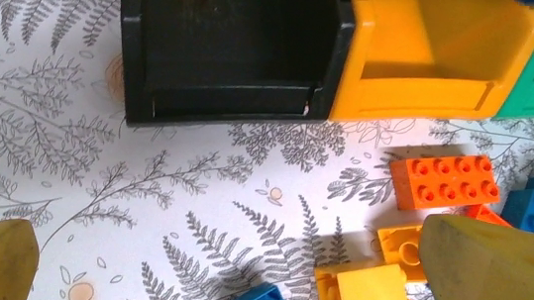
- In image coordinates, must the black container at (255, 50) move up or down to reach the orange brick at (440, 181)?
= down
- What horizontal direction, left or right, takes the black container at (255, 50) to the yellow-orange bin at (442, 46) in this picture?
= right
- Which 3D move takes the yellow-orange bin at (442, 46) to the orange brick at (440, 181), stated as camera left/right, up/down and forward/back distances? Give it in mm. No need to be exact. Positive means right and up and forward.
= -25, -93, -42
